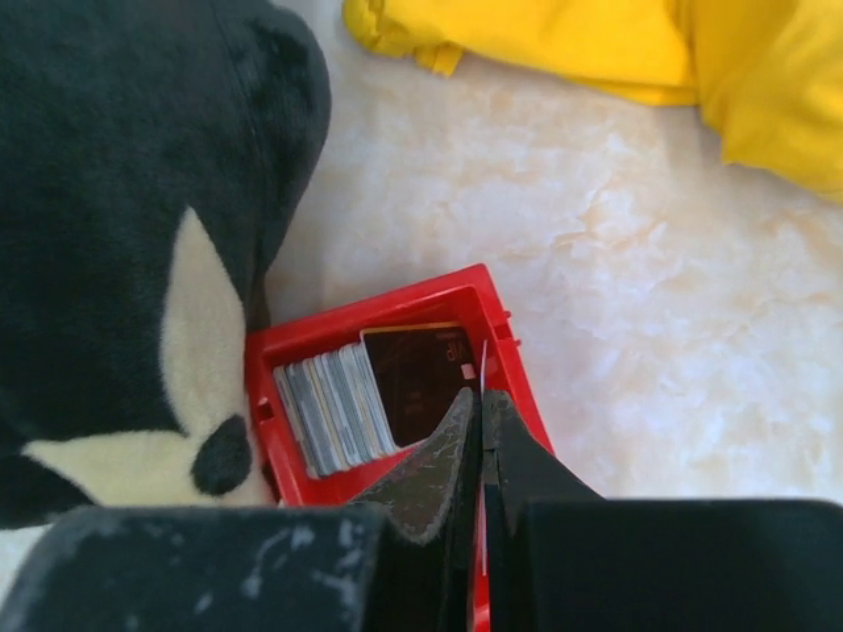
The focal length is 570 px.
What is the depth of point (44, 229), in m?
0.17
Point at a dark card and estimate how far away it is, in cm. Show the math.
Pixel: (416, 375)
Opposite edges: (380, 391), (474, 362)
Apparent size = √((474 − 380)² + (391 − 362)²) = 98 px
True size ≈ 4.9 cm
Distance = focal length × true size / apparent size = 570 × 4.9 / 98 = 28.5 cm
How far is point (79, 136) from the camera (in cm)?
17.7
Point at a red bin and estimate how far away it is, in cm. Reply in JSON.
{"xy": [364, 323], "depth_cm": 26.2}
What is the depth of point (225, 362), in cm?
21.7
